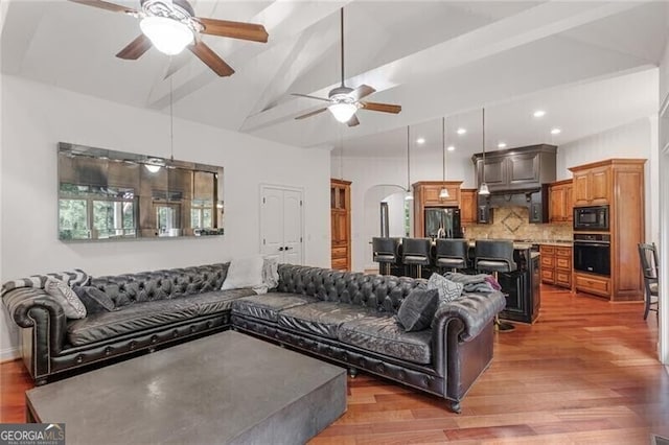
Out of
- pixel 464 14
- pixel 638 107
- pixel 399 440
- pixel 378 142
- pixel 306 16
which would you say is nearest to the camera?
pixel 399 440

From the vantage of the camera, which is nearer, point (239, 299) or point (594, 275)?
point (239, 299)

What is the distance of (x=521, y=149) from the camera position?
7.41 m

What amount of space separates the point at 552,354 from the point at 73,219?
538 centimetres

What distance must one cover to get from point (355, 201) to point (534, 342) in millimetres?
5686

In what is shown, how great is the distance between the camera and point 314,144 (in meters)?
6.30

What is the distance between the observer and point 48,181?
11.8 feet

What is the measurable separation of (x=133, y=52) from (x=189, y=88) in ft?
5.38

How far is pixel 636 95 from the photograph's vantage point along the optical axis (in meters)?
4.72

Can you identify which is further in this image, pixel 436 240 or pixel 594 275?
pixel 594 275

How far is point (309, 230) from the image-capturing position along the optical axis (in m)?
6.66

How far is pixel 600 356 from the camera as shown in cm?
329

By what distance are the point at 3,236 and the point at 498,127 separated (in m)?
7.29

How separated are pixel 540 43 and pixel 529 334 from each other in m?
3.39

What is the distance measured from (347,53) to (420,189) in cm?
461

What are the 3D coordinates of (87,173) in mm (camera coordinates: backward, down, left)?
(-3816, -565, 2875)

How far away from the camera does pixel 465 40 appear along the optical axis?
291 cm

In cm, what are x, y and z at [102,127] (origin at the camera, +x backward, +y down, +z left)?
(-400, -115, 282)

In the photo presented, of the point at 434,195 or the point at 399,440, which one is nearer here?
the point at 399,440

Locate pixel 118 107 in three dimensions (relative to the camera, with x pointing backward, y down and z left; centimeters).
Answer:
(-413, -145, 272)

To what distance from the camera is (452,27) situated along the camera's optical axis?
3660 mm

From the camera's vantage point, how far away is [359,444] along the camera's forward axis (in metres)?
2.04

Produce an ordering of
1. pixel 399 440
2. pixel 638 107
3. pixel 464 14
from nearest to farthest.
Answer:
pixel 399 440
pixel 464 14
pixel 638 107
